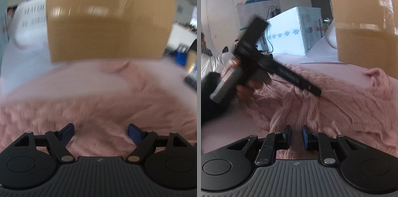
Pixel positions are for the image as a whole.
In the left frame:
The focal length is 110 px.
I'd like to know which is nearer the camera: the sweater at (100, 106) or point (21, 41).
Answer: The sweater at (100, 106)
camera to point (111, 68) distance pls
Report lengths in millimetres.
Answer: Approx. 310 mm
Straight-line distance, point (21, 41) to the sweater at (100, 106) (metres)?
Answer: Approx. 0.456 m
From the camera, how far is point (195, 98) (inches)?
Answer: Approx. 9.9 in
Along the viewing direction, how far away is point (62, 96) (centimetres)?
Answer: Approx. 21.9 cm
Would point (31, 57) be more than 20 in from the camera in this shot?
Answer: No
